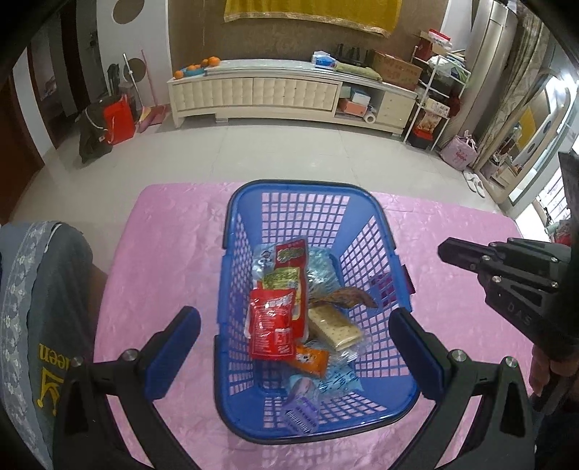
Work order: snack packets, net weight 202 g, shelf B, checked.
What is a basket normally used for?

Holding or carrying things

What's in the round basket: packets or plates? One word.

Packets, though the basket isn't round but oblong.

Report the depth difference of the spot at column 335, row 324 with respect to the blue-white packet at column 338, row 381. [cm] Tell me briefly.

My estimate is 4.7 centimeters.

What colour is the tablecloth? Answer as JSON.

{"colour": "pink"}

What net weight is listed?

202 g

